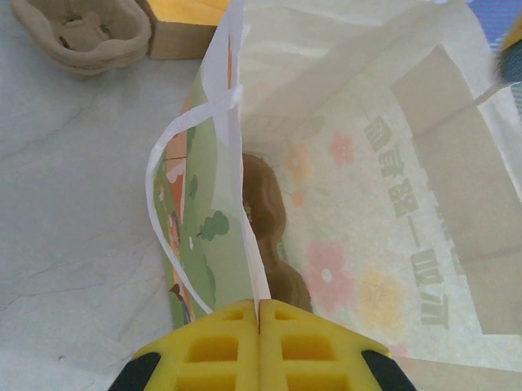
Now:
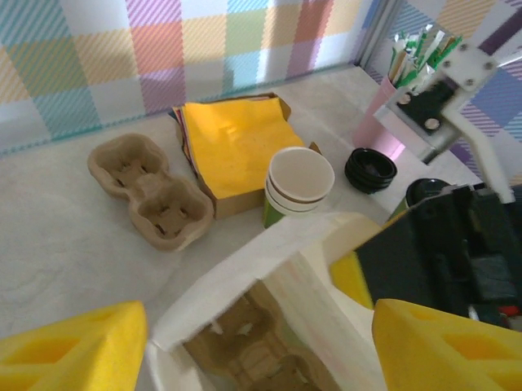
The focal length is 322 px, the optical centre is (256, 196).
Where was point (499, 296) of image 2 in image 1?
moved
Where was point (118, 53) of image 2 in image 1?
out of view
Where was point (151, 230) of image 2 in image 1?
[46, 31]
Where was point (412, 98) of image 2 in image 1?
moved
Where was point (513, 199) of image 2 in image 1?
out of view
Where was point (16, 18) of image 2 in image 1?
out of view
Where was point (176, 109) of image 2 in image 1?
out of view
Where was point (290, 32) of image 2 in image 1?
out of view
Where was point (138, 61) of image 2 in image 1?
out of view
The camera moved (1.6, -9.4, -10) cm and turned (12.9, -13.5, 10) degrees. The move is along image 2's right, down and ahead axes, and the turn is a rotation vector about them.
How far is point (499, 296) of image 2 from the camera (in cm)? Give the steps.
In image 1: it moved, so can't triangulate
Depth by eye ≈ 12.7 cm
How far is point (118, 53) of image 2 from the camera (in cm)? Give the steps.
In image 1: out of view, so can't triangulate
Depth by eye ≈ 53.1 cm
